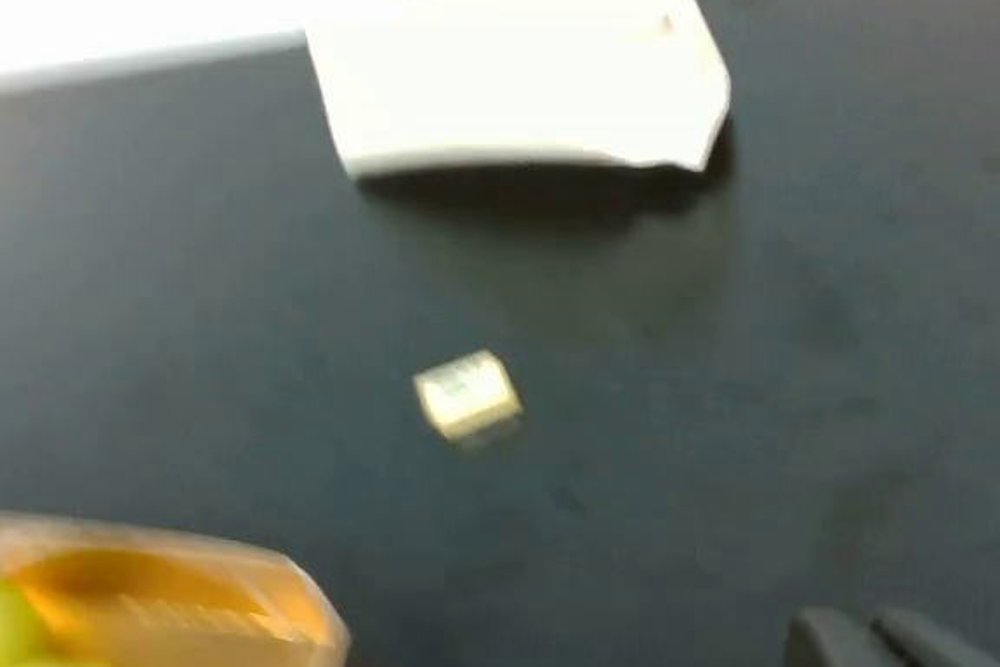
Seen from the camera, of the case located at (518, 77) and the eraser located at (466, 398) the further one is the case.
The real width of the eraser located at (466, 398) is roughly 1.5 inches.
